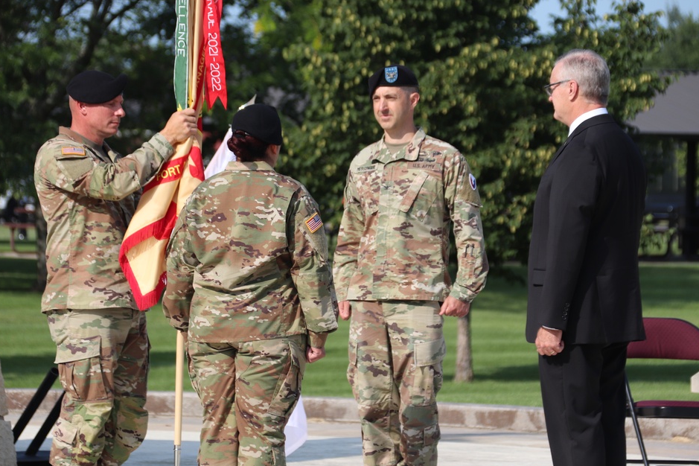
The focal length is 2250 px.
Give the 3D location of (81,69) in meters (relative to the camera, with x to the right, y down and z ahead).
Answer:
(-5.99, -3.65, 50.26)

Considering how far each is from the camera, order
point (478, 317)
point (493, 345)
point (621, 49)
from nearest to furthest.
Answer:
point (621, 49), point (493, 345), point (478, 317)

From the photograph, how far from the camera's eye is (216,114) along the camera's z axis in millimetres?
47504

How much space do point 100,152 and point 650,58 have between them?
15806mm

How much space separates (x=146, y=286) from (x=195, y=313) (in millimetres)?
1476

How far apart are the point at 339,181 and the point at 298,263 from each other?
54.3ft

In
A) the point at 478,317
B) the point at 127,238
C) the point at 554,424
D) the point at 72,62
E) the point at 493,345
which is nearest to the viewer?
the point at 554,424

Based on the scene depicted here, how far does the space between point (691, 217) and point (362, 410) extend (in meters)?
56.8

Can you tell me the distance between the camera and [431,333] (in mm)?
12280

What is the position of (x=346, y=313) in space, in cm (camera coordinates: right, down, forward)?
(-2, 47, 1303)

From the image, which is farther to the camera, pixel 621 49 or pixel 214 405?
pixel 621 49

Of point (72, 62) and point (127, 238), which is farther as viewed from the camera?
point (72, 62)

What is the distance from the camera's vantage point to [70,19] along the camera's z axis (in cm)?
4910

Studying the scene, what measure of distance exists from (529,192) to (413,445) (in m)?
13.2

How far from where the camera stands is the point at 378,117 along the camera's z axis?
42.2 ft

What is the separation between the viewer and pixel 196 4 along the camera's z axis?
1308 cm

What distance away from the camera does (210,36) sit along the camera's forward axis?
43.1 ft

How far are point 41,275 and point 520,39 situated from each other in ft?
79.0

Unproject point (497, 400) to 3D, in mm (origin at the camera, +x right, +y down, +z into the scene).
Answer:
(1402, 1589, 21294)

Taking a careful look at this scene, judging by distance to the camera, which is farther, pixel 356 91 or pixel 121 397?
pixel 356 91

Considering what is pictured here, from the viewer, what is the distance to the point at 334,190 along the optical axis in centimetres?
2674

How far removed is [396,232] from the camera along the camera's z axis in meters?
12.5

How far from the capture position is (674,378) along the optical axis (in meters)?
25.1
